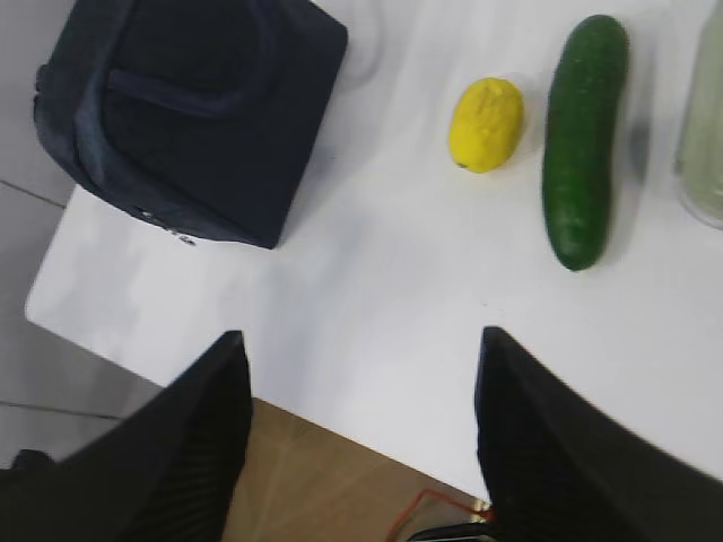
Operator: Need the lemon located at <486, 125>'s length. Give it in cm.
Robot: 6.8 cm.
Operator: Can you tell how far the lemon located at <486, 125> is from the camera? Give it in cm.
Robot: 37.6 cm.
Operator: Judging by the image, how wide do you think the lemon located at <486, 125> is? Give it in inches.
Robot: 1.9 in.
